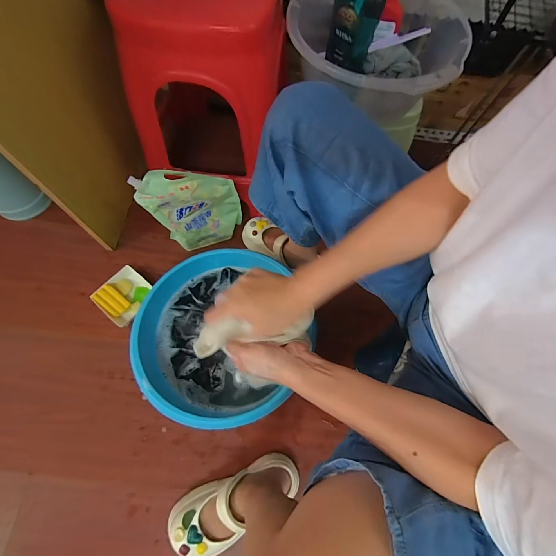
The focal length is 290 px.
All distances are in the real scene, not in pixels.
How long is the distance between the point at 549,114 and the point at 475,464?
286 millimetres

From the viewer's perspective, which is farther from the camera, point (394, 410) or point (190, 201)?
point (190, 201)

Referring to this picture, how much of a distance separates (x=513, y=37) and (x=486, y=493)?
0.945m

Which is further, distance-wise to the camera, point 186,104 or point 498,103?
point 186,104

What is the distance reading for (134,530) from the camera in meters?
0.589

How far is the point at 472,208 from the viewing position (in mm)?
279

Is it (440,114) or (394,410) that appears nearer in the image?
(394,410)

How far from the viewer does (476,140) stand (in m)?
0.270

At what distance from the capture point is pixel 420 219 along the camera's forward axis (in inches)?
12.28

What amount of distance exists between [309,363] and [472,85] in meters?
0.982

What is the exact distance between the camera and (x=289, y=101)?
385 millimetres

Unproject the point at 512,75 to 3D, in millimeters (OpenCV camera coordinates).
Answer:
(619, -535, 774)

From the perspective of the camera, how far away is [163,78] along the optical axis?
0.542 metres

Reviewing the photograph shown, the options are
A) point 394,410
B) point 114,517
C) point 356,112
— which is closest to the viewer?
point 394,410

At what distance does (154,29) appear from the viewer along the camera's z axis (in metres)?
0.492

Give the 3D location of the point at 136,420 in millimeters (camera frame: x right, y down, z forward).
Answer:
(-320, 324, 665)

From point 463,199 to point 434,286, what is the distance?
0.093 m

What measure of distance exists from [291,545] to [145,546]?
1.765 ft

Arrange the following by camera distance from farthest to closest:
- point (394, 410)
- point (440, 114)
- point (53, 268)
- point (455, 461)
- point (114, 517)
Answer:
point (440, 114), point (53, 268), point (114, 517), point (394, 410), point (455, 461)

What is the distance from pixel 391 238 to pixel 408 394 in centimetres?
17.7

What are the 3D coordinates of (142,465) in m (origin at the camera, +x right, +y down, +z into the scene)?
(-0.294, 0.408, 0.638)

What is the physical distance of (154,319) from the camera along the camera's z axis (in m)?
0.657

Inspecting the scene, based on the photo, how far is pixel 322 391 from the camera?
0.340 metres
